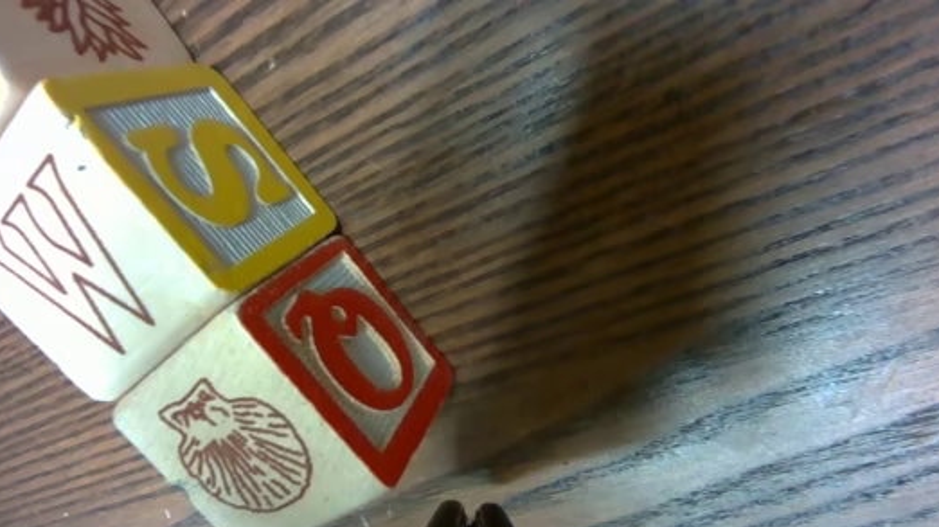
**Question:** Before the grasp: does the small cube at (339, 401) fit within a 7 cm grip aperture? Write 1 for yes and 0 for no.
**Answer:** 1

